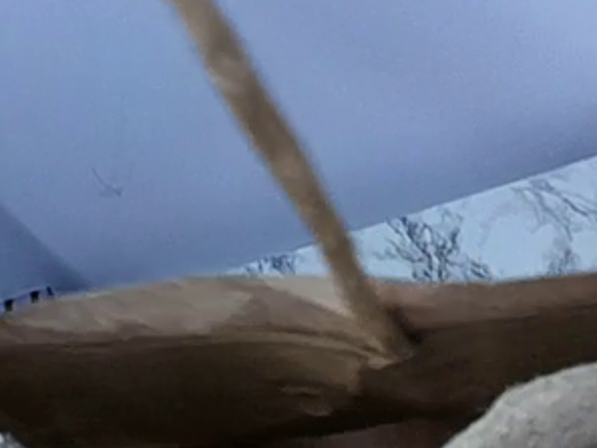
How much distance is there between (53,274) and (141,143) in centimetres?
16.7

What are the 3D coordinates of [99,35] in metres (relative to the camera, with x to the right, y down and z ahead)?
(-0.165, -0.160, 0.551)

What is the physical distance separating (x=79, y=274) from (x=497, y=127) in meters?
0.44

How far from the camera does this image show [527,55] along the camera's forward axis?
64.2 centimetres

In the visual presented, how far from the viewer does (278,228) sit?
0.69 meters

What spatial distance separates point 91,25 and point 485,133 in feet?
1.28

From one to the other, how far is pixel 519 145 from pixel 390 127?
0.15 metres

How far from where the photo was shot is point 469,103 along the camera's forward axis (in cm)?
65.8

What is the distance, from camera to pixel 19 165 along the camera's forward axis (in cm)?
59.6

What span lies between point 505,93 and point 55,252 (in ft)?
1.54

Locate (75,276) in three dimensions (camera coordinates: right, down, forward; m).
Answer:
(-0.223, 0.051, 0.668)

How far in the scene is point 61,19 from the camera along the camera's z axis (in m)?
0.54

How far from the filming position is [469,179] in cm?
70.3

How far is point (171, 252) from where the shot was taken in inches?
26.63

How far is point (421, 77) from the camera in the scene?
63.3 centimetres

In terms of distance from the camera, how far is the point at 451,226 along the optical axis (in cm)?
61.4

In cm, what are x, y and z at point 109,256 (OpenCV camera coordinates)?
(-18.5, 3.1, 66.4)
